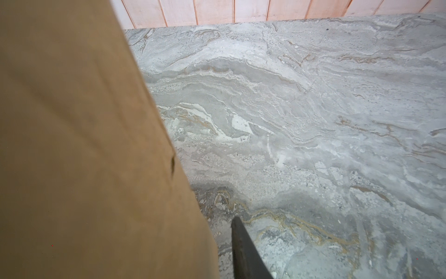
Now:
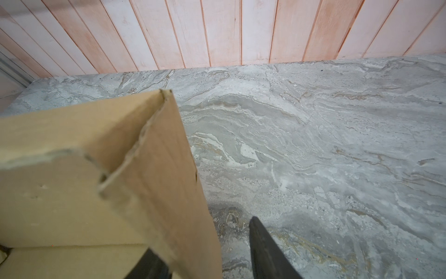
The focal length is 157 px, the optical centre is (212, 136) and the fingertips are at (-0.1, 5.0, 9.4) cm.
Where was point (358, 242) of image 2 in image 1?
[361, 221]
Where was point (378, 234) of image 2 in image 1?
[383, 211]
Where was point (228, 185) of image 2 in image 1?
[217, 162]
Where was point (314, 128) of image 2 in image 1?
[317, 96]
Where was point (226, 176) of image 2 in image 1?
[215, 152]
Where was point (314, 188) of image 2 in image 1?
[314, 164]
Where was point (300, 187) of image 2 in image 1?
[300, 163]
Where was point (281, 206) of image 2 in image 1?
[277, 184]
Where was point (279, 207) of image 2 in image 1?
[275, 185]
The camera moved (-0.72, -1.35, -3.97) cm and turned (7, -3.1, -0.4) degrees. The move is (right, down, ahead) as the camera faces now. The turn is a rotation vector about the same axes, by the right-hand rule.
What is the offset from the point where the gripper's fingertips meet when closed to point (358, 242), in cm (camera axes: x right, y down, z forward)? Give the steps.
Same point in image 1: (361, 221)
Lens distortion: small
Corrected for the turn = (361, 221) rotated by (-7, 3.1, 0.4) degrees = (391, 255)
Shift in x = 391 - 358 = 33 px
Pixels from centre = 391 - 212 = 179 px
Depth = (focal length × move right - pixels from centre × move ahead) / shift = (157 × (-0.72) - 179 × (-3.97)) / 33 = (-113.04 - (-710.63)) / 33 = 597.59 / 33 = 18.1 cm
Right of the camera ≈ 17.0 cm
Down from the camera ≈ 11.5 cm
Offset = (right, down, depth) - fingertips = (17.0, 11.5, 18.1) - (-0.1, 5.0, 9.4) = (17.1, 6.5, 8.7) cm
If I closed now, would that point be between the fingertips? no
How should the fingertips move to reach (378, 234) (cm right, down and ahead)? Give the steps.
Same point in image 1: (383, 211)
Lens distortion: small
Corrected for the turn = (383, 211) rotated by (-7, 3.1, 0.4) degrees = (416, 244)
Shift in x = 416 - 378 = 38 px
Pixels from centre = 416 - 212 = 204 px
Depth = (focal length × move right - pixels from centre × move ahead) / shift = (157 × (-0.72) - 204 × (-3.97)) / 38 = (-113.04 - (-809.88)) / 38 = 696.84 / 38 = 18.3 cm
Right of the camera ≈ 19.5 cm
Down from the camera ≈ 10.7 cm
Offset = (right, down, depth) - fingertips = (19.5, 10.7, 18.3) - (-0.1, 5.0, 9.4) = (19.6, 5.7, 8.9) cm
If I closed now, would that point be between the fingertips? no
